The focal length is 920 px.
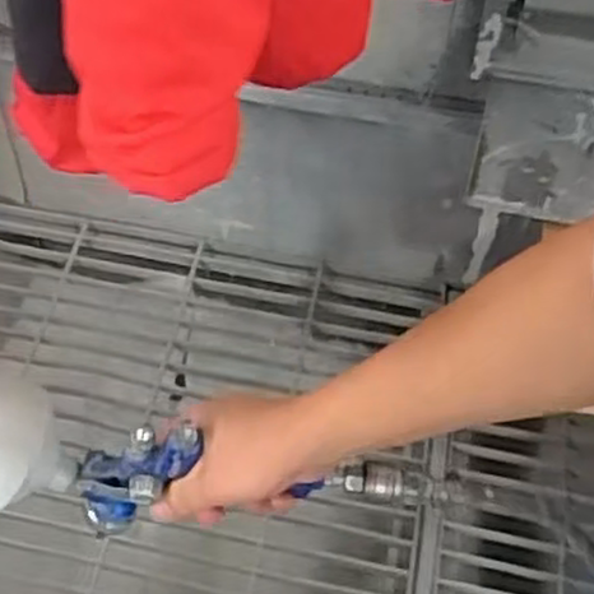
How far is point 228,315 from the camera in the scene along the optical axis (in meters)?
1.700

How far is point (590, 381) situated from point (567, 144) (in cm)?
87.2

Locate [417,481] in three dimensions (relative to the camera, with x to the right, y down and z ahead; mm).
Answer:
(79, 120, 636)

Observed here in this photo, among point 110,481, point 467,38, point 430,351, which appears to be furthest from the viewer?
point 467,38

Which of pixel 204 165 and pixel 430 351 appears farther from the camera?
pixel 430 351

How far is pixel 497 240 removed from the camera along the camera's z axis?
1.598m

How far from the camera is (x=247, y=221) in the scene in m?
1.666

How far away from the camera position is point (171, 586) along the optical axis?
1440 mm

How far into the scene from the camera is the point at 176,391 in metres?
1.613

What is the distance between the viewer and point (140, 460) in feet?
2.024

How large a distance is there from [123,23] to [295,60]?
0.223m

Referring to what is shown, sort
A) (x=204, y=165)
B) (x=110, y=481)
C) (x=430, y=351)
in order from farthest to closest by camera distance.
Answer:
(x=110, y=481) > (x=430, y=351) > (x=204, y=165)

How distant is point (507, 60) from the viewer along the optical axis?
1.172m

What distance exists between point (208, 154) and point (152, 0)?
0.266 ft

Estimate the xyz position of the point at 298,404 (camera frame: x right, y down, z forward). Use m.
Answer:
(0.001, 0.064, 0.571)

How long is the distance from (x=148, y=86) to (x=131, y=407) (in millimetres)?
1231

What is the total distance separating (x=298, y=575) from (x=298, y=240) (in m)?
0.583

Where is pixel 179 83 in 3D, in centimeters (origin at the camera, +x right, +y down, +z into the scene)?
(-5.6, -10.2, 42.9)

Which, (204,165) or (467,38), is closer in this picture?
(204,165)

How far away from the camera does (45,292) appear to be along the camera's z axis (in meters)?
1.731

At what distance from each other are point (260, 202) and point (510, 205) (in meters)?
0.419

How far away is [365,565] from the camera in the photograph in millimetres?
1475
